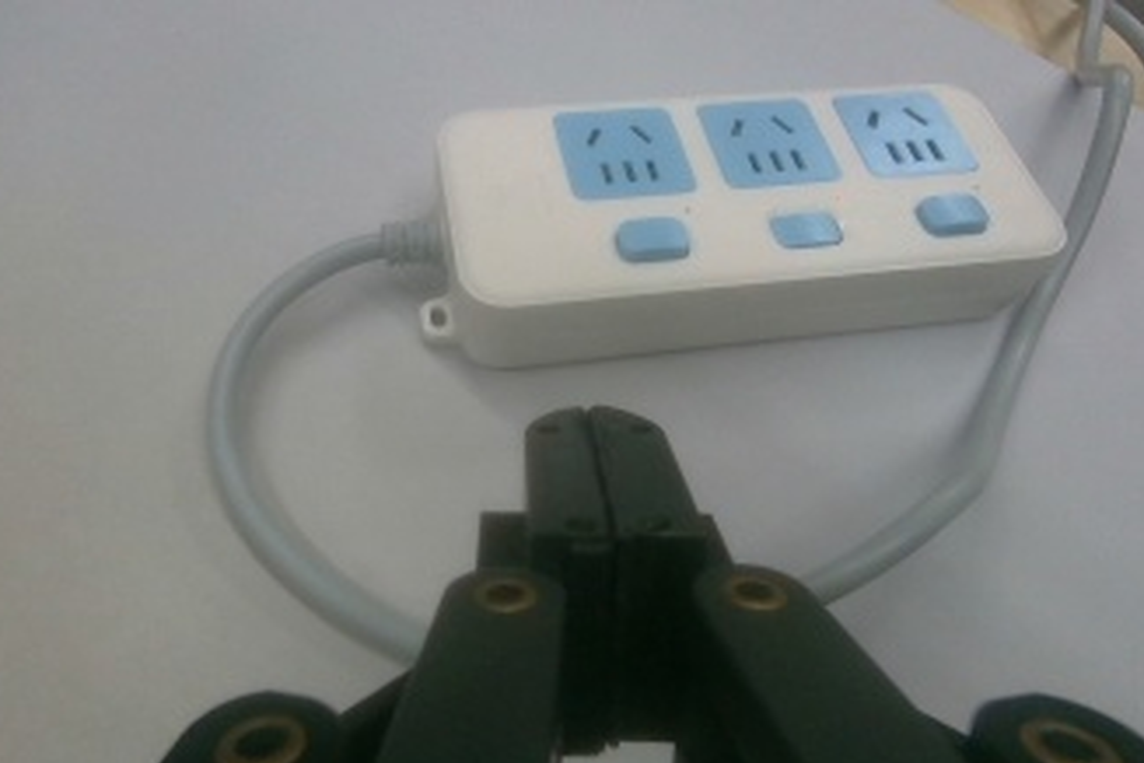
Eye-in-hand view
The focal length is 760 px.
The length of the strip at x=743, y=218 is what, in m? 0.166
